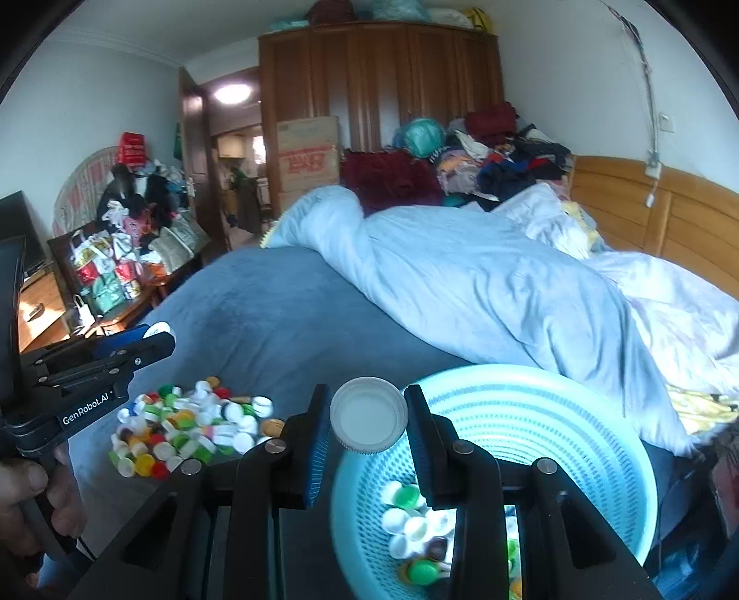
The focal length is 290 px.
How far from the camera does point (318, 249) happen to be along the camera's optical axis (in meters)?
1.026

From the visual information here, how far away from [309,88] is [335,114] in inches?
12.00

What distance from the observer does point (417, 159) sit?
157.9cm

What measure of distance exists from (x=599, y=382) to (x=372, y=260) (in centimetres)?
63.6

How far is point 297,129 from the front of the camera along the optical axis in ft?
4.890

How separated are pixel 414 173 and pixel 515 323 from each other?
4.399 ft

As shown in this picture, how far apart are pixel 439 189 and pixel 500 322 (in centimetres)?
134.5

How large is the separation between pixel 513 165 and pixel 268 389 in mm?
1610

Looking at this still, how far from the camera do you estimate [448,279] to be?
689 mm

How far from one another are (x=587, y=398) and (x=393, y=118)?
214.0cm

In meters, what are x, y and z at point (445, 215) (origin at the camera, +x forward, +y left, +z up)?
(1.171, -0.357, 0.457)

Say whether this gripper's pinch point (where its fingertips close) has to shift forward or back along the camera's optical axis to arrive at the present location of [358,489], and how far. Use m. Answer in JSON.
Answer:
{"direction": "forward", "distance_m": 0.099}

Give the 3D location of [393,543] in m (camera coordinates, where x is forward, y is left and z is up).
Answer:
(0.233, -0.031, -0.242)

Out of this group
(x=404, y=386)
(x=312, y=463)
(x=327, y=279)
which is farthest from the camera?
(x=327, y=279)

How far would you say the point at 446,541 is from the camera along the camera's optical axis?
213 mm

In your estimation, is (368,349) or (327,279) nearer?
(368,349)

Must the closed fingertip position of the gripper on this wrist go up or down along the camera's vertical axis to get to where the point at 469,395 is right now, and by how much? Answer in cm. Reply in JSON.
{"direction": "down", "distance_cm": 6.4}

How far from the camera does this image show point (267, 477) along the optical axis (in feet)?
0.212

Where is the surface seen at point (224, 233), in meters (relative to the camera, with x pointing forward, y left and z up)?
(2.660, 1.495, 0.900)

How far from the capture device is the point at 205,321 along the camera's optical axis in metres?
0.720

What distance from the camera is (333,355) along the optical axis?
1.907 feet

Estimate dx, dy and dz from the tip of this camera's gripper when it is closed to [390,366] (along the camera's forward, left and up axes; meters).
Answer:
(0.415, -0.048, -0.057)

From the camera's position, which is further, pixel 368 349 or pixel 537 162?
pixel 537 162

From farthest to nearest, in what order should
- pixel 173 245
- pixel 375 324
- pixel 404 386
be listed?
1. pixel 173 245
2. pixel 375 324
3. pixel 404 386

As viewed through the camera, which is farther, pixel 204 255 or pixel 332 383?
pixel 204 255

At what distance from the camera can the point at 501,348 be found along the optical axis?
51.4 cm

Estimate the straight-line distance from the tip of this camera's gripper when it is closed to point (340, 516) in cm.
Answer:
14.8
